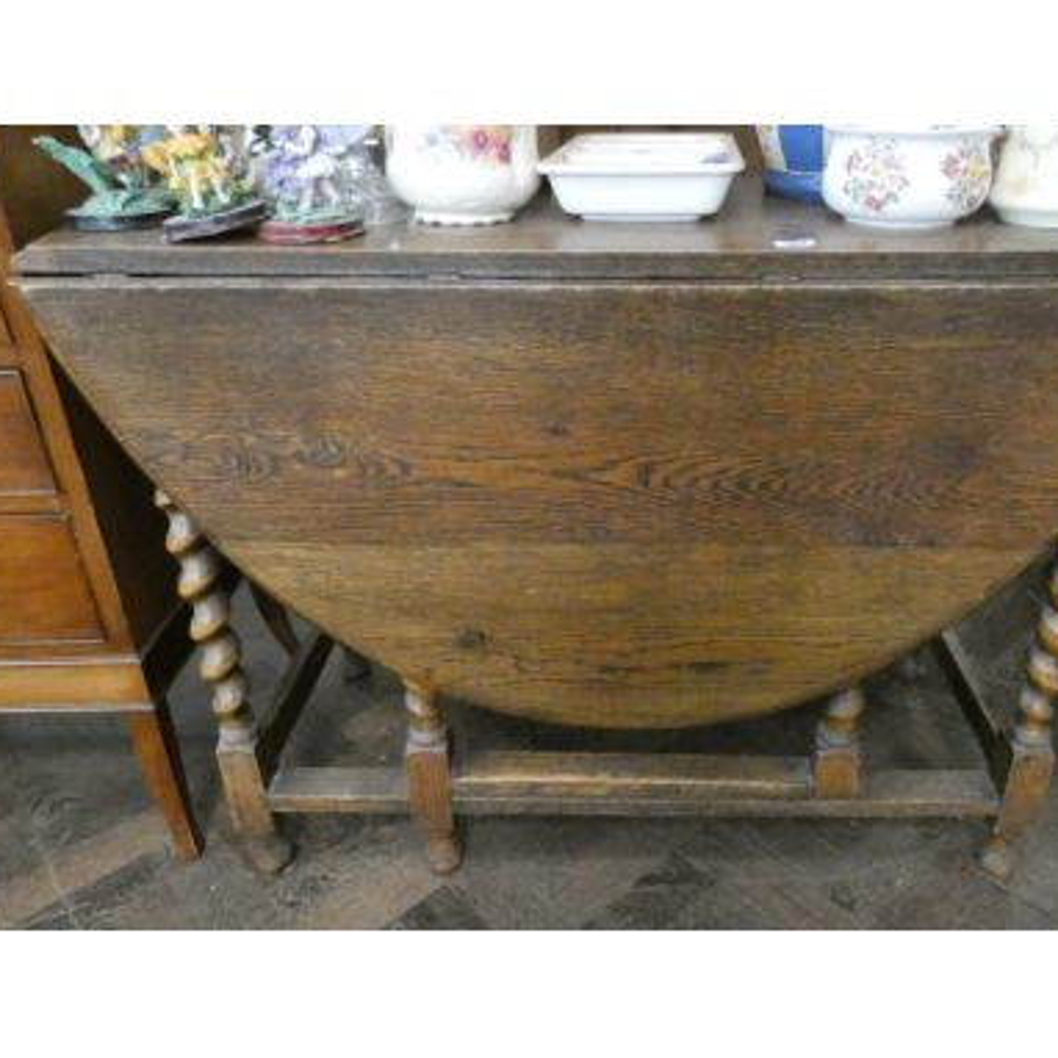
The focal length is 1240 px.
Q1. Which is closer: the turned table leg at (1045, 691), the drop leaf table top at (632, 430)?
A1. drop leaf table top

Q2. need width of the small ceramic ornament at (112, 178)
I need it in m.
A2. 0.122

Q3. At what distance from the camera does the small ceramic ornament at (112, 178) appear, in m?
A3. 1.257

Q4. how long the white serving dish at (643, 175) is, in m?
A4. 0.189

